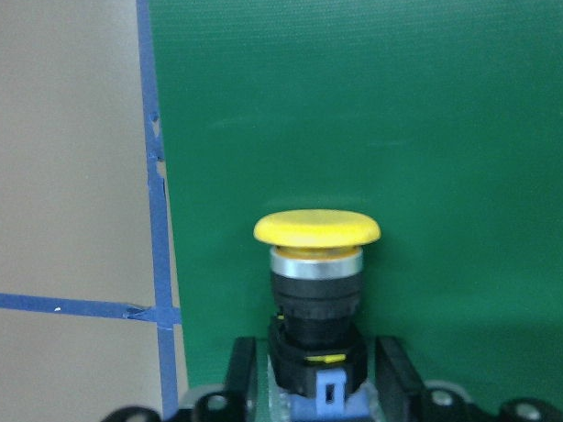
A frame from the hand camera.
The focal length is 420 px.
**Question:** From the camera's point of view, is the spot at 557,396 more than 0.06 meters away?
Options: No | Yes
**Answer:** Yes

